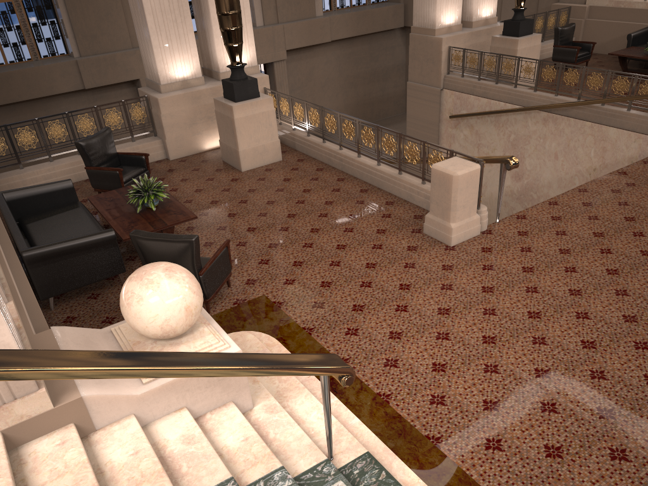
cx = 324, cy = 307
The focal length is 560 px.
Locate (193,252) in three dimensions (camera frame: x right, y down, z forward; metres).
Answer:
(-1.13, -0.48, 4.84)

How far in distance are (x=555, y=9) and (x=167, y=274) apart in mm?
14156

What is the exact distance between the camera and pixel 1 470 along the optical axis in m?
2.62

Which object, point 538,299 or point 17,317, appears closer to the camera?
point 17,317

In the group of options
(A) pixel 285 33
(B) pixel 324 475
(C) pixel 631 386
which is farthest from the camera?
(A) pixel 285 33

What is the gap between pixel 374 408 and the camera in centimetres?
413

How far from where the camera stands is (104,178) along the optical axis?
7567 millimetres

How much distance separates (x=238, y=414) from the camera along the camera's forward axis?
3.54m

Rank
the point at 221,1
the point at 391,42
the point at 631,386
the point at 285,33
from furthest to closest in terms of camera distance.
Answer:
the point at 391,42, the point at 285,33, the point at 221,1, the point at 631,386

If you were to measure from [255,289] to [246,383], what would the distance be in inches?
81.8

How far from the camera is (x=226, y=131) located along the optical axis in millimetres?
8366

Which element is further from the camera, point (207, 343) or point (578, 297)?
point (578, 297)

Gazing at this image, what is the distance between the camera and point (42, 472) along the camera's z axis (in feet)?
9.11

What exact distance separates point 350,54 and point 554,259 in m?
15.0

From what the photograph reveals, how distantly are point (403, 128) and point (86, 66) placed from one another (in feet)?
33.4

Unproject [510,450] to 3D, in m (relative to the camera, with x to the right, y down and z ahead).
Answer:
(1.24, 0.96, 3.72)

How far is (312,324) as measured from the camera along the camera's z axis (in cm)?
504

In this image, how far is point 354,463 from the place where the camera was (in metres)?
3.53

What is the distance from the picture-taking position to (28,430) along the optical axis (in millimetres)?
2925

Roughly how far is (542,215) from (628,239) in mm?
965

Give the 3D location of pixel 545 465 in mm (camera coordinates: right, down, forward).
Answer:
(1427, 1023, 3598)

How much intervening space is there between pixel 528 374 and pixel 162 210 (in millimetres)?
4273
